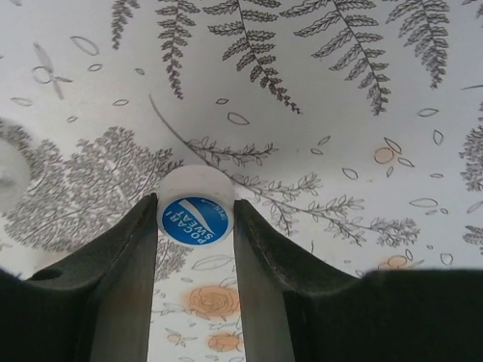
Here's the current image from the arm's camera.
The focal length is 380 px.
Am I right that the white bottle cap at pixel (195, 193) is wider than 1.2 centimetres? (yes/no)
Yes.

